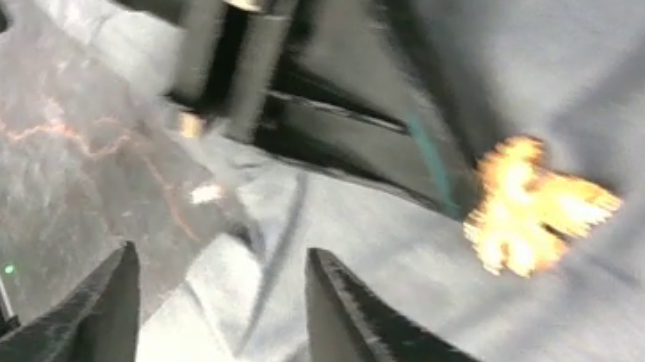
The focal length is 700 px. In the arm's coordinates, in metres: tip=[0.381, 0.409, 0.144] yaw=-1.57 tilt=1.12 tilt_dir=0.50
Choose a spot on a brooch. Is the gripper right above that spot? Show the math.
Brooch: pixel (533, 207)
Spot straight below the gripper: (477, 240)
Offset right in the picture ~ 0.021 m
Offset up in the picture ~ 0.012 m
Picture right, in the arm's axes = (cos(yaw), sin(yaw)) = (cos(-1.57), sin(-1.57)) = (0.001, -1.000)
Picture up, in the arm's axes = (-sin(yaw), cos(yaw)) = (1.000, 0.001)
Move = offset right * picture right + offset up * picture up = 0.021 * (0.001, -1.000) + 0.012 * (1.000, 0.001) = (0.012, -0.021) m
Goal = tip + move = (0.381, 0.409) + (0.012, -0.021) = (0.393, 0.388) m
Length of the move = sqrt(0.012**2 + (-0.021)**2) = 0.024 m
Lined up (within 0.02 m)? 0.024 >= 0.02, so no
